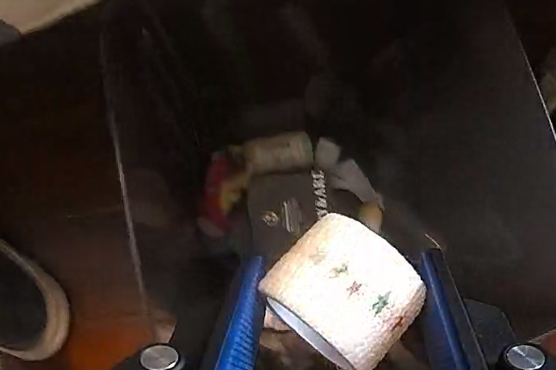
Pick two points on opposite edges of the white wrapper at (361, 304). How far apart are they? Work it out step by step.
Real size ~ 3.1 cm
Edges: (293, 246), (400, 337)
Size in pixels = sqrt((400 - 293)**2 + (337 - 246)**2) = 140 px
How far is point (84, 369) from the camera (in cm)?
33.6
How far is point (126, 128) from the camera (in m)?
0.188
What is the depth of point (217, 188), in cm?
38.0
